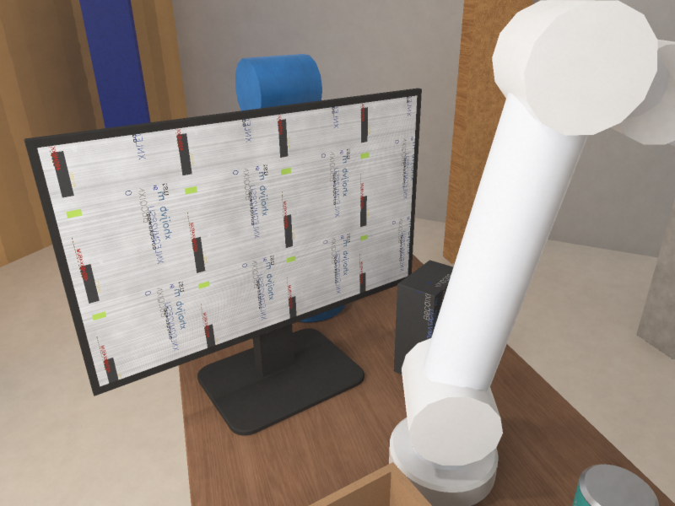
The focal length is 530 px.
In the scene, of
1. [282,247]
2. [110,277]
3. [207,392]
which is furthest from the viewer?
[207,392]

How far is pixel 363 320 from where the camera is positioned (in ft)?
3.151

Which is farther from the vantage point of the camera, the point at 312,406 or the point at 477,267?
the point at 312,406

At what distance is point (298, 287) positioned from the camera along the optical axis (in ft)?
2.523

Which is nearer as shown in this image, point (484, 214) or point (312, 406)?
point (484, 214)

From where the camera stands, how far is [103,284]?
1.985ft

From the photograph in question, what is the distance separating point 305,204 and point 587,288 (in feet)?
7.256

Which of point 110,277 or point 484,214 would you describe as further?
point 110,277

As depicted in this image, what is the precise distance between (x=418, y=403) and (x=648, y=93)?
1.252ft

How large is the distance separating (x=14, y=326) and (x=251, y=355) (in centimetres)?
192.5

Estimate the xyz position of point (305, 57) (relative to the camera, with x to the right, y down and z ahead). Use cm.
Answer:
(-5.5, -33.0, 89.6)

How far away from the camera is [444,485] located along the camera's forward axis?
1.948 feet

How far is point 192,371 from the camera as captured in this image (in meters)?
0.836

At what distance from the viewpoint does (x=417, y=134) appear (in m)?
0.793

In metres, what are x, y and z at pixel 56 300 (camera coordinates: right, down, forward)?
(-1.327, 0.225, 2.497)

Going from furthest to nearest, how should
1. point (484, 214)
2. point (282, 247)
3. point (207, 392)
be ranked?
1. point (207, 392)
2. point (282, 247)
3. point (484, 214)

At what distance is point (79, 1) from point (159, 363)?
2381mm

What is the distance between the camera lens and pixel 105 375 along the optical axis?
64.7 centimetres

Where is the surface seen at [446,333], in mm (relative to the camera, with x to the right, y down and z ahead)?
(114, 84, 551)

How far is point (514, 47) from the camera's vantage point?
1.449 ft

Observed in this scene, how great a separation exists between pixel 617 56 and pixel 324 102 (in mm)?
367

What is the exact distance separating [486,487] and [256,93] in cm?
65.4

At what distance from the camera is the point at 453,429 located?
22.23 inches
